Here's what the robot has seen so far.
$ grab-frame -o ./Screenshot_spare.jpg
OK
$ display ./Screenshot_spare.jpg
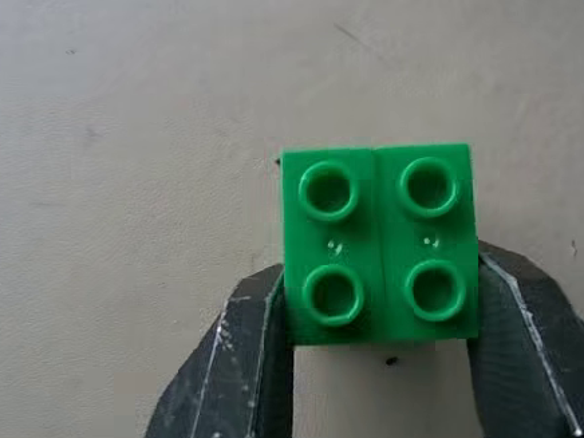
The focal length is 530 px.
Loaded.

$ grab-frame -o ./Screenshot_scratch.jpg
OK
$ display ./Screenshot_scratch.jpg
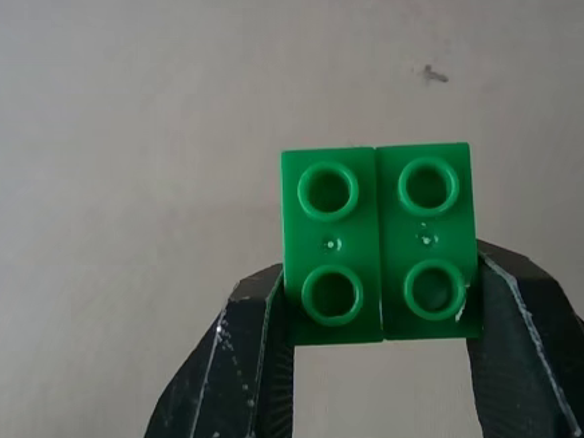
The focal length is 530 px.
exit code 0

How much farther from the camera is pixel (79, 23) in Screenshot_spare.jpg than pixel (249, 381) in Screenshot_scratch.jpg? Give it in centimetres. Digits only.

5.8

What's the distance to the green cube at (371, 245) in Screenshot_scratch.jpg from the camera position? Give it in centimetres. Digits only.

8.7

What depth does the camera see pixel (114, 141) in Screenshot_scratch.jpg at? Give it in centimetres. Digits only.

16.1

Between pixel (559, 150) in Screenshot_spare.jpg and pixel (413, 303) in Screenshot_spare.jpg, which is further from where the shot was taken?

pixel (559, 150) in Screenshot_spare.jpg

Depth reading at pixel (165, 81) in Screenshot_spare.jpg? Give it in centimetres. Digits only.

11.7

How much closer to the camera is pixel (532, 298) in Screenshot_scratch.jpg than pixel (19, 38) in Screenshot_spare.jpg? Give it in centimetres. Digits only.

5.4

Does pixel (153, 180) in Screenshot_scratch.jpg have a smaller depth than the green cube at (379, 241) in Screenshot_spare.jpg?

no

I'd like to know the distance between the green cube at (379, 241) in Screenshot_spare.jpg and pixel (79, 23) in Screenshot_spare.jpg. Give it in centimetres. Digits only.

8.5

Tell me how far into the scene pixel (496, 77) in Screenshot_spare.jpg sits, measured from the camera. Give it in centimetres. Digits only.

11.5

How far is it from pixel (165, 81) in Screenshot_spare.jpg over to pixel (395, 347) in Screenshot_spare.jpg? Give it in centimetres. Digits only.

7.4

